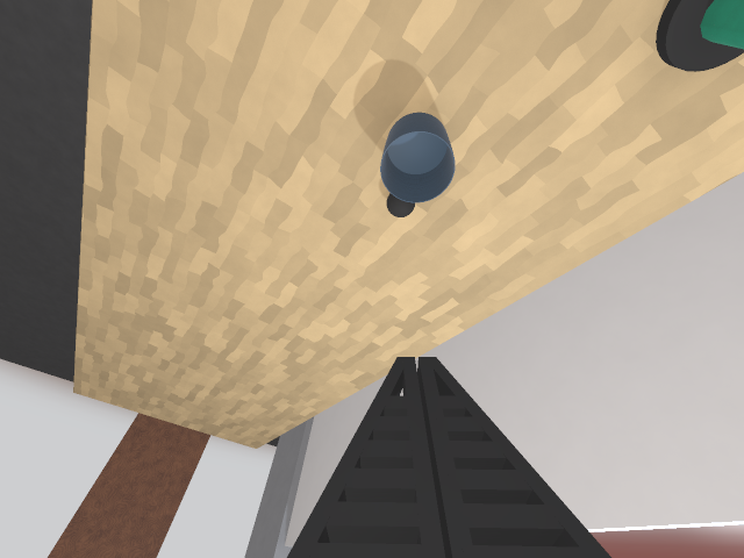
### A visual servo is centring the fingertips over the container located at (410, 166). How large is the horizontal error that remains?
About 75 millimetres.

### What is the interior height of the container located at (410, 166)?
About 68 millimetres.

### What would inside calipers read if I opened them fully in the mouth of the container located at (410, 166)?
About 80 millimetres.

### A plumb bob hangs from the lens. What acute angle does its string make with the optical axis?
About 44 degrees.

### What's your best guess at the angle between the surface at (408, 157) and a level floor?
About 0 degrees.

